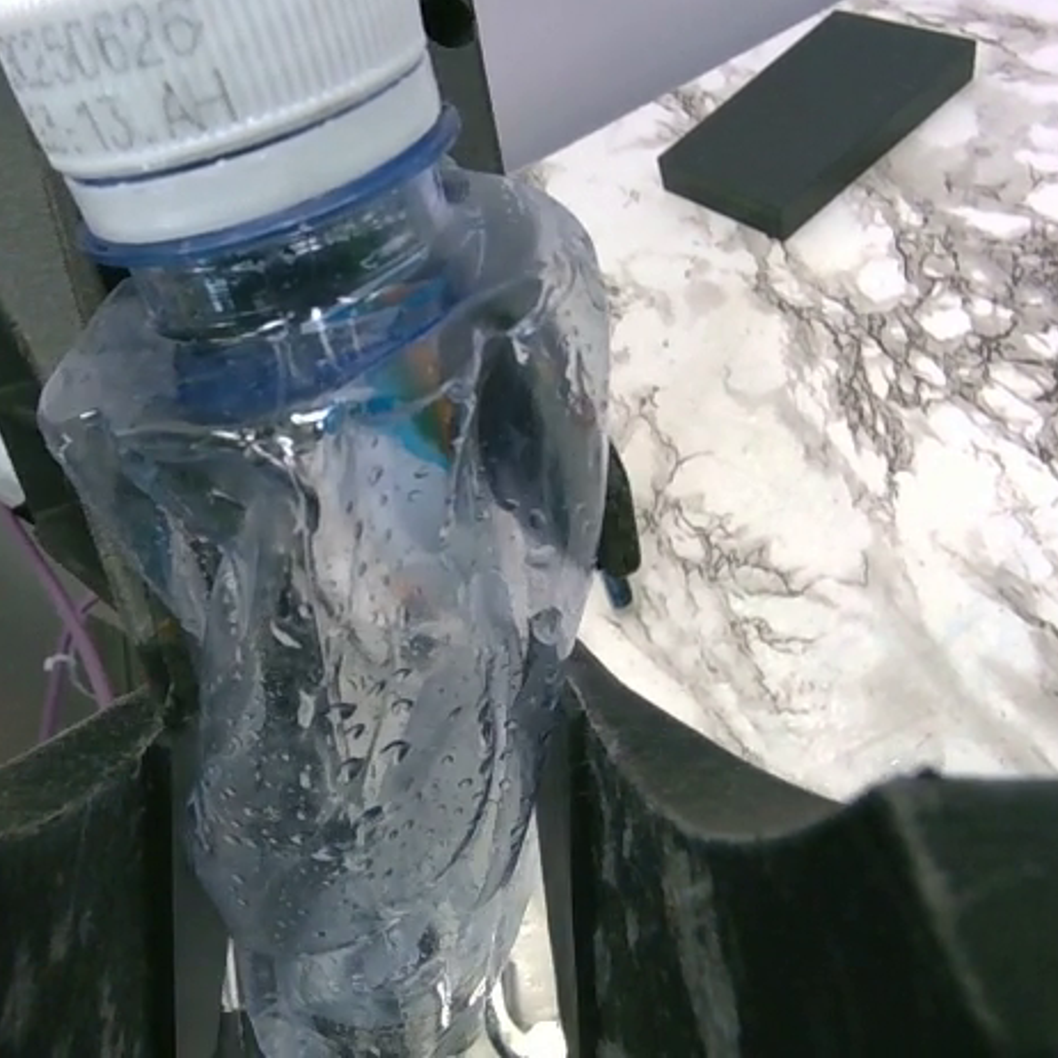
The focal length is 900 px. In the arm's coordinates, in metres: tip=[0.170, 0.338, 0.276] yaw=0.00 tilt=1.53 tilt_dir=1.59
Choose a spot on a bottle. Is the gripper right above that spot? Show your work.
Bottle: at (328, 417)
Spot straight below the gripper: (400, 632)
Gap right in the picture ≈ 0.020 m (as if seen from straight overhead; perspective puts the point's pixel left of the landing spot)
Gap up in the picture ≈ -0.015 m (as if seen from straight overhead; perspective puts the point's pixel above the landing spot)
Picture right, in the arm's axes = (cos(yaw), sin(yaw)) = (cos(0.00), sin(0.00)) = (1.000, 0.000)
Picture up, in the arm's axes = (-sin(yaw), cos(yaw)) = (0.000, 1.000)
Move = gap right × picture right + gap up × picture up = 0.020 × (1.000, 0.000) + (-0.015) × (0.000, 1.000) = (0.020, -0.015) m
Goal = tip + move = (0.170, 0.338) + (0.020, -0.015) = (0.190, 0.323) m
Distance to move = √(0.020² + (-0.015)²) = 0.025 m
Lined up (within 0.02 m)? 0.025 ≥ 0.02, so no
